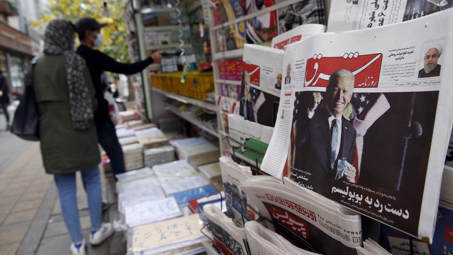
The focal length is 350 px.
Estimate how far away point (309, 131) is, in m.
1.038
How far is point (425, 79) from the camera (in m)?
0.850
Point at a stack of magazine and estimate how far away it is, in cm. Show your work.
Location: (168, 237)
Edges: (128, 242), (201, 233)
Size in pixels = sqrt((201 - 128)^2 + (242 - 233)^2) = 74 px
Physical size: about 37.3 cm
Depth = focal length * physical size / size in pixels = 350 * 37.3 / 74 = 176.4 cm
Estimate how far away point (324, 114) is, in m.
1.003
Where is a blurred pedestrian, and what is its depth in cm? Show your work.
Location: (68, 130)
Edges: (54, 21), (83, 253)
Size in pixels = sqrt((83 - 54)^2 + (253 - 21)^2) = 234 px
Physical size: about 147.1 cm
Depth = focal length * physical size / size in pixels = 350 * 147.1 / 234 = 220.0 cm
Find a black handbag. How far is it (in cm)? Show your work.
Location: (27, 113)
Edges: (25, 139), (32, 62)
Size in pixels = sqrt((32 - 25)^2 + (139 - 62)^2) = 77 px
Physical size: about 47.5 cm
Depth = focal length * physical size / size in pixels = 350 * 47.5 / 77 = 215.9 cm
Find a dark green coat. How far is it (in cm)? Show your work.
Location: (59, 120)
Edges: (46, 55), (73, 172)
Size in pixels = sqrt((73 - 46)^2 + (172 - 55)^2) = 120 px
Physical size: about 75.0 cm
Depth = focal length * physical size / size in pixels = 350 * 75.0 / 120 = 218.8 cm
